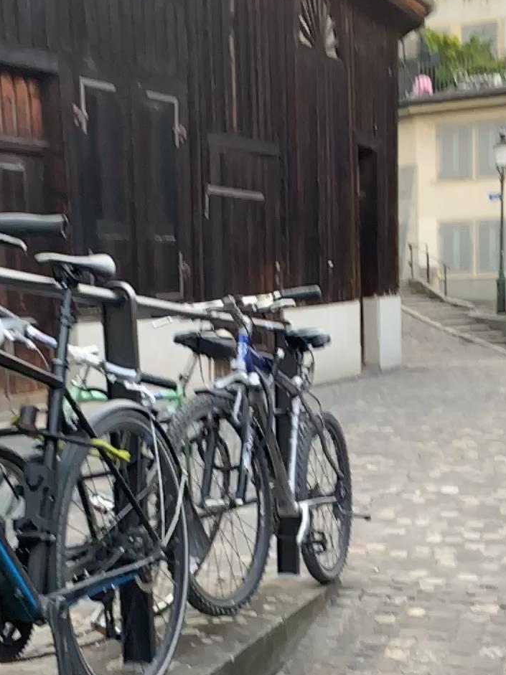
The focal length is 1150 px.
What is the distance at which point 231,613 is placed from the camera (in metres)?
3.38

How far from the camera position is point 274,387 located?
4.06m

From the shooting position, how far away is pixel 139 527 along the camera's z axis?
2747 mm

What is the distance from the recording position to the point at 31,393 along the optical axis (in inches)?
94.2

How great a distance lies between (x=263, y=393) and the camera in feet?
13.2

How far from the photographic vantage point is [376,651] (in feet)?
12.0
